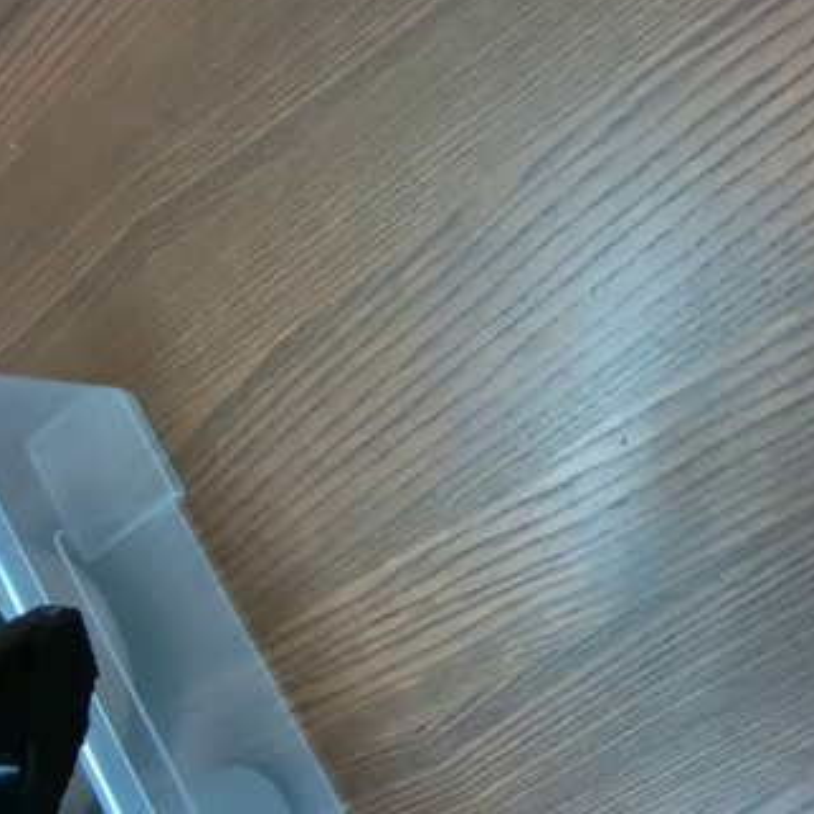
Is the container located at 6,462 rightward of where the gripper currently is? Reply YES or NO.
NO
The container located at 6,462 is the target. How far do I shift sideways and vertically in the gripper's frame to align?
Go 18.8 centimeters to the left and 10.5 centimeters down.
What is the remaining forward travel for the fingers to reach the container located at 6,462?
I'd say 20.9 centimeters.
